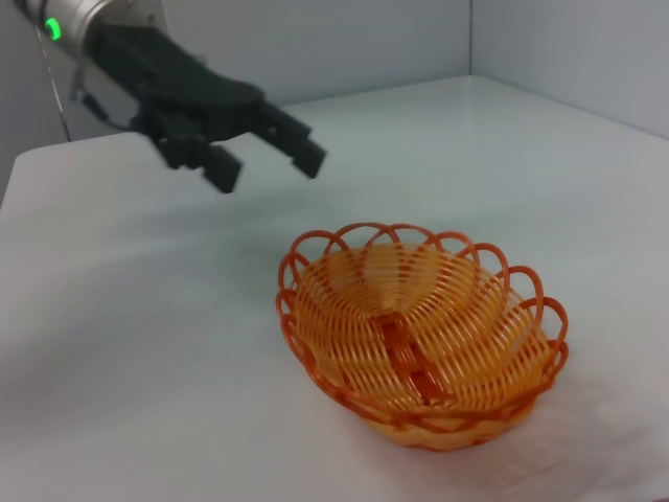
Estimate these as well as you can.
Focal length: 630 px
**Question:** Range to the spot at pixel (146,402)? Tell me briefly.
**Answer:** It's about 31.3cm away.

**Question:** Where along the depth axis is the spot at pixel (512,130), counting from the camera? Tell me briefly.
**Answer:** The depth is 64.1cm.

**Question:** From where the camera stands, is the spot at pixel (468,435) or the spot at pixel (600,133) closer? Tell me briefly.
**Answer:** The spot at pixel (468,435) is nearer the lens.

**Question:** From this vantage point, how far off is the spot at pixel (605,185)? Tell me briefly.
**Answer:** Close to 50.0cm.

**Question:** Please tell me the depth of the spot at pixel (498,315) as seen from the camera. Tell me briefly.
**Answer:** The camera is 31.3cm from the spot at pixel (498,315).

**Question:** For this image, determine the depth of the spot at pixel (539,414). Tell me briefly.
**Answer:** 28.3cm from the camera.

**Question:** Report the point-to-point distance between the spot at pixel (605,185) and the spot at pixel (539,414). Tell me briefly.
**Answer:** I get 27.7cm.

